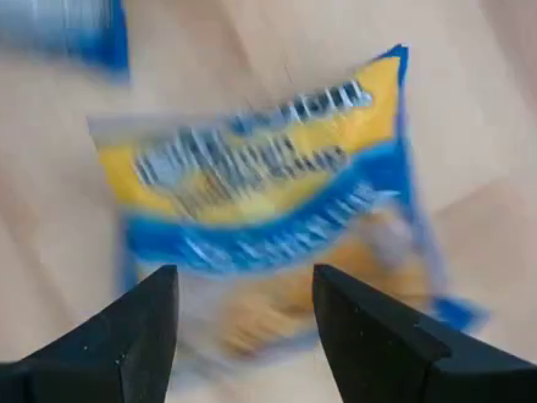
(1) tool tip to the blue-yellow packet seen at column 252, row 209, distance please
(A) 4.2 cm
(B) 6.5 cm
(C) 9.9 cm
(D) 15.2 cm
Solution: A
